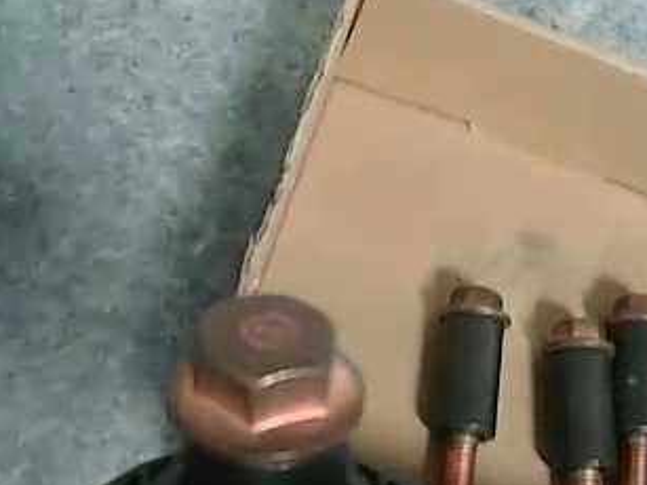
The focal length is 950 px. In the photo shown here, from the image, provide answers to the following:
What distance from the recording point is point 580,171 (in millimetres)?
325

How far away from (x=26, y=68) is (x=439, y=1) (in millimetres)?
129

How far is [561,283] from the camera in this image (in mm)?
308

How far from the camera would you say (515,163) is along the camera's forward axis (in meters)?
0.325

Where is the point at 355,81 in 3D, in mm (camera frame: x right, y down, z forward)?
(11, -54, 320)

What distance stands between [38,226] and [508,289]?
146mm

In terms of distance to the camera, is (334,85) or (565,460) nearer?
(565,460)

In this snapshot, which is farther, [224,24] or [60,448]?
[224,24]

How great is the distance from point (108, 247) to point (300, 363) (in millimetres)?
191

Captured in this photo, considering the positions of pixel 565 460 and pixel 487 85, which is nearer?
pixel 565 460

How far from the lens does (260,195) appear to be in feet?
0.985

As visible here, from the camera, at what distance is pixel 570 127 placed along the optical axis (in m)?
0.310

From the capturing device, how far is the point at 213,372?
98 mm

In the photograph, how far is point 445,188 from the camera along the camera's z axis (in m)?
0.314

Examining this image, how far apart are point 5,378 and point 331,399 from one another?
181 mm

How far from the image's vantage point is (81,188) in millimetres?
288

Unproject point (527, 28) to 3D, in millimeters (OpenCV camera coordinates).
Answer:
(60, -63, 284)
